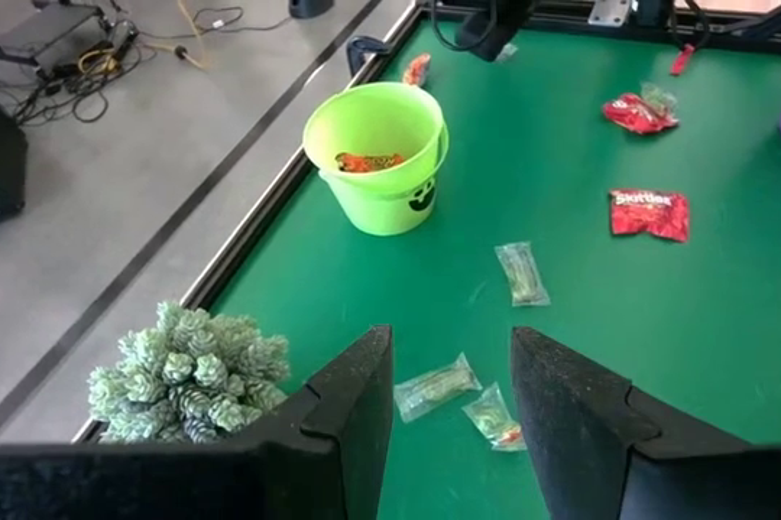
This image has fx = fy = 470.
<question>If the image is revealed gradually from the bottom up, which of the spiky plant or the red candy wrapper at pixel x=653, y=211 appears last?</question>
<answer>The red candy wrapper</answer>
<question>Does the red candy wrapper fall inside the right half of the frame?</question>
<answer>Yes</answer>
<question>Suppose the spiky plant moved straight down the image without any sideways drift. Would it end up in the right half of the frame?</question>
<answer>No</answer>
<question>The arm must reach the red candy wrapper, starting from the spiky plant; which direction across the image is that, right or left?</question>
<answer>Right</answer>
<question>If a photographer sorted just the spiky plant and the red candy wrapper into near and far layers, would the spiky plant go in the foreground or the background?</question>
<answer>The foreground</answer>
